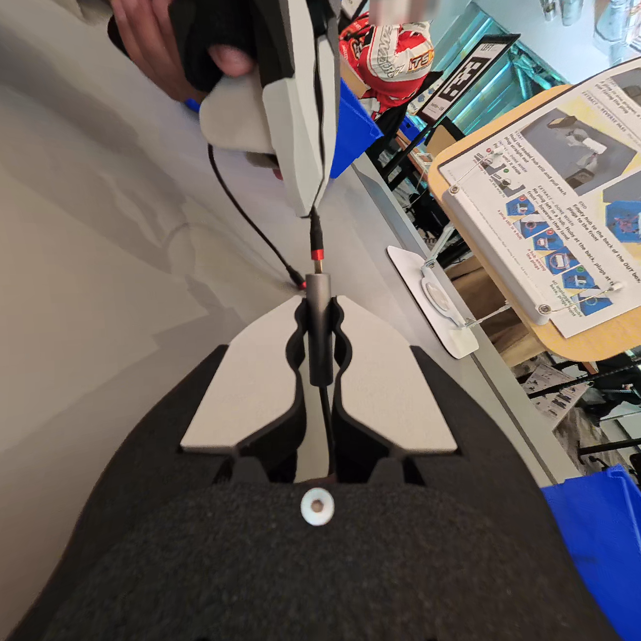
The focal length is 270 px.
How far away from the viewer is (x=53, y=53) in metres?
0.213

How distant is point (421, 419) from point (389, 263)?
40.9cm

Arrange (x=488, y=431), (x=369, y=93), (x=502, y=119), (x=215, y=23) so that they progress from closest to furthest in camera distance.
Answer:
(x=488, y=431) → (x=215, y=23) → (x=502, y=119) → (x=369, y=93)

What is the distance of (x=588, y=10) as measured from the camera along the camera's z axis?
3.546 meters

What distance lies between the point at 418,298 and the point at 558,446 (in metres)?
0.410

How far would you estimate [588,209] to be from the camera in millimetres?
333

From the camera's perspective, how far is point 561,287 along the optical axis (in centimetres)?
32.7

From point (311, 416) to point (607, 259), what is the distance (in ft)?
1.295

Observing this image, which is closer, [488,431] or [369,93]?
[488,431]

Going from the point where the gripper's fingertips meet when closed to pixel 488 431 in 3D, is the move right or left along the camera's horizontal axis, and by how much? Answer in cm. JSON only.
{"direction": "right", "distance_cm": 4.2}

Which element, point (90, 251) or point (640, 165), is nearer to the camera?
point (90, 251)

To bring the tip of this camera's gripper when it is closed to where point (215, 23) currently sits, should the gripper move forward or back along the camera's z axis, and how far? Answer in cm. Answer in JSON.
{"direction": "back", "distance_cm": 3.7}

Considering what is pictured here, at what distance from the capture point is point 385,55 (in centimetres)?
97.6

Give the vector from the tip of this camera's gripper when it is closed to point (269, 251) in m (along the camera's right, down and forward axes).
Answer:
(-0.048, -0.057, 0.117)

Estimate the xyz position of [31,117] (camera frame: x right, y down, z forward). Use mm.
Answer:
(-187, -131, 174)

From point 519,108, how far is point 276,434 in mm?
542

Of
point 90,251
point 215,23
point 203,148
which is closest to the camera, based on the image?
point 215,23

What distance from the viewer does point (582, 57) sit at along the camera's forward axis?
3.679 metres

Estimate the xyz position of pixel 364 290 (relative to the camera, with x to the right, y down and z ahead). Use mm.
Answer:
(56, -38, 347)

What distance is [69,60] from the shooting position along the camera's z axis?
221mm

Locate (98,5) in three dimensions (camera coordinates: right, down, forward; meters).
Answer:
(-0.237, -0.337, 0.288)

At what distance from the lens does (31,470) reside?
0.100 meters

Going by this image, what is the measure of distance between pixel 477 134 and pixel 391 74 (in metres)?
0.920

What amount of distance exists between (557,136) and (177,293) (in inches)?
19.76

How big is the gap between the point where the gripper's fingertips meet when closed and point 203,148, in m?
0.248

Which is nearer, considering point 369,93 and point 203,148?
point 203,148

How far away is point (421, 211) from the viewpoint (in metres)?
2.682
